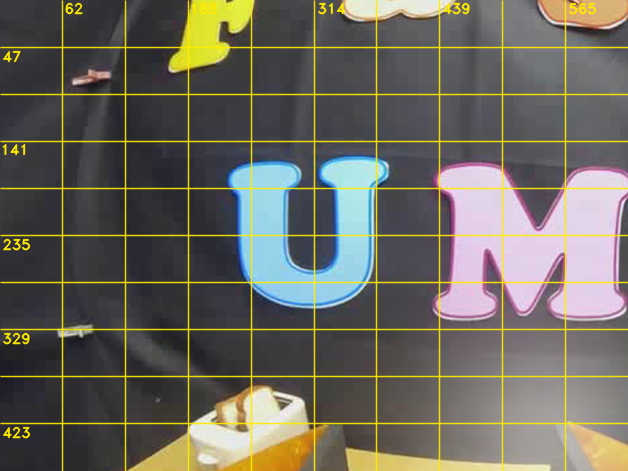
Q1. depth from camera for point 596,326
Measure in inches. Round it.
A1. Depth: 26 in.

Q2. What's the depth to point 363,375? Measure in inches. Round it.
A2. It's about 33 in away.

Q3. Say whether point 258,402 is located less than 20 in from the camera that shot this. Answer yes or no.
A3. no

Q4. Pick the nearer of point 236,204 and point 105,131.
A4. I'd say point 236,204.

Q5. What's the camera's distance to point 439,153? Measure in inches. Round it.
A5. I'd say 30 in.

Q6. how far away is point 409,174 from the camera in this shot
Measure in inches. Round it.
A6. I'd say 31 in.

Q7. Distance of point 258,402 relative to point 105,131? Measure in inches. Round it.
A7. roughly 36 in

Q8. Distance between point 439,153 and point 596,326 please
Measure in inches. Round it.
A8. That's roughly 19 in.

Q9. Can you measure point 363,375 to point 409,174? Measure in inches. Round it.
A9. Approximately 18 in.

